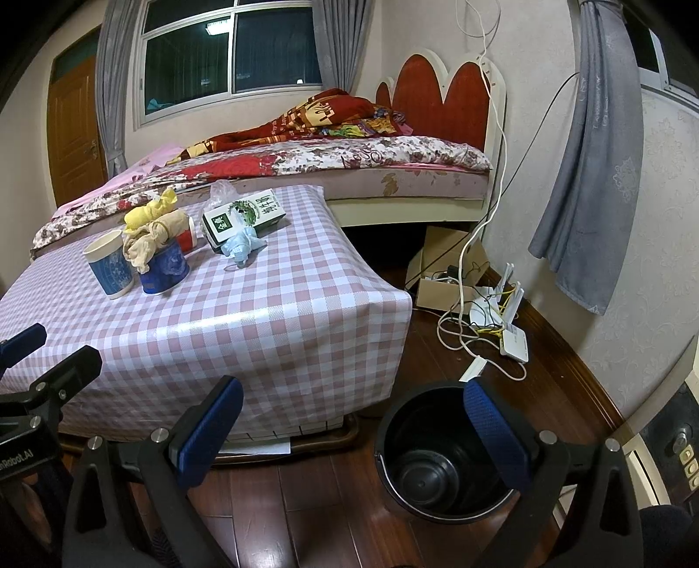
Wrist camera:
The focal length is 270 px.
When the point at <392, 215> and the wooden floor at <284, 502> are compared by distance to the camera, the closer is the wooden floor at <284, 502>.
The camera's distance to the point at <197, 165> comes out to 68 cm.
The nearer to the camera, of the point at <268, 219> and the point at <542, 225>, is the point at <268, 219>.
The point at <400, 124> lies at roughly 134 cm from the camera.
The point at <508, 178> is at a depth of 83 cm.
The estimated depth of the point at <250, 393> from the camera is 30 cm.
The distance from the wooden floor at <284, 502> to the point at <392, 215> is 88 cm.
